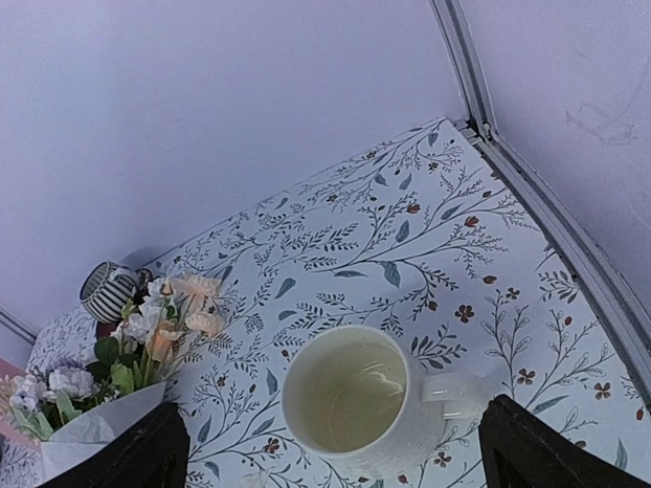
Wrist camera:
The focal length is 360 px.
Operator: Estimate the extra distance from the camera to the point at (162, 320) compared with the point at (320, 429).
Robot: 0.183 metres
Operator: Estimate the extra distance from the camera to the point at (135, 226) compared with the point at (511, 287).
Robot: 0.292 metres
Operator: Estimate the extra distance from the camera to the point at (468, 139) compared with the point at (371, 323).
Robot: 0.121 metres
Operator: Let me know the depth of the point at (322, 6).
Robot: 0.375 metres
